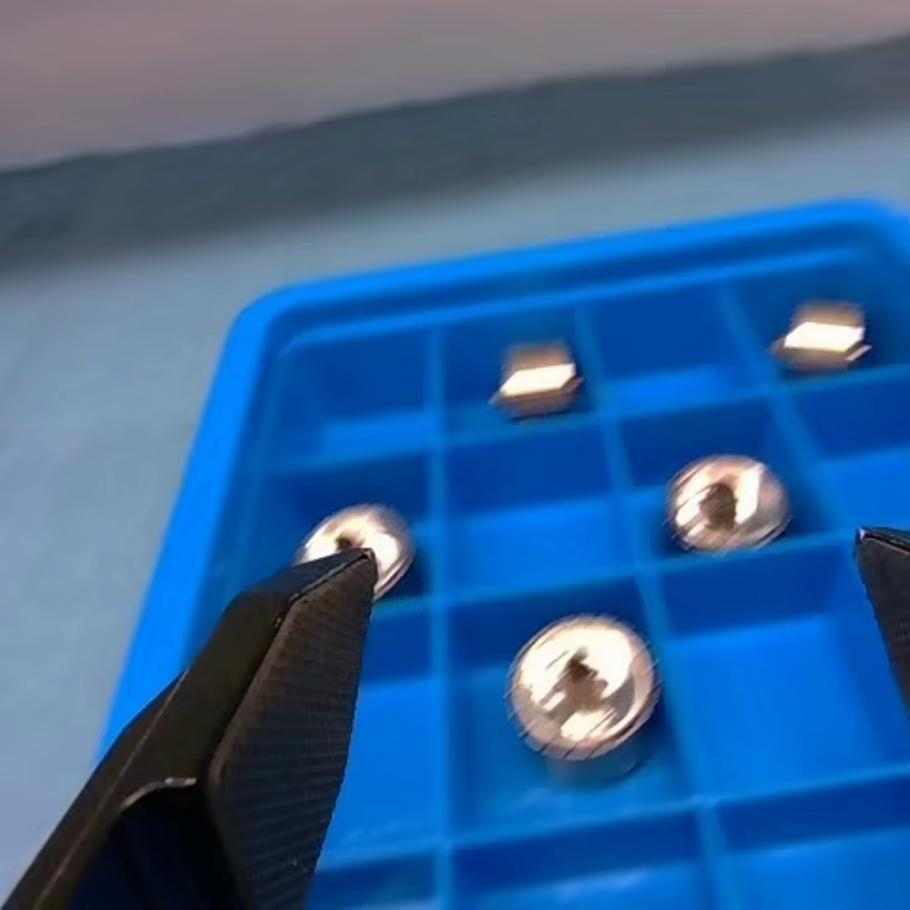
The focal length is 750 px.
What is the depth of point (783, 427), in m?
0.215
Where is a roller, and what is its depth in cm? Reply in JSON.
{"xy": [582, 685], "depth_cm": 17.7}
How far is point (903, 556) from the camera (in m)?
0.094
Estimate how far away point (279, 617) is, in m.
0.078
